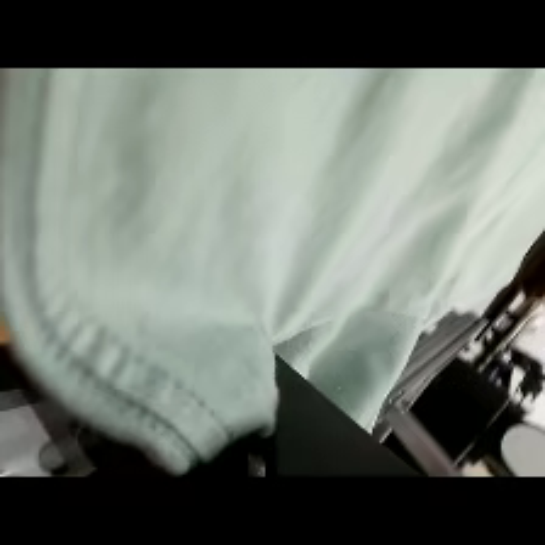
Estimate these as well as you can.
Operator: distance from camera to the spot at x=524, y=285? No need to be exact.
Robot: approximately 88cm
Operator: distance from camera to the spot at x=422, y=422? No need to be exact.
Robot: approximately 64cm
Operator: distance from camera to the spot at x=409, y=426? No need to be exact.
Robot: approximately 48cm
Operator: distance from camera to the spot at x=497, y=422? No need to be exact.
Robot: approximately 61cm
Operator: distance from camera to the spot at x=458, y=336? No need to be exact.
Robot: approximately 67cm
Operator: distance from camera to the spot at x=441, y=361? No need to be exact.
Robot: approximately 61cm
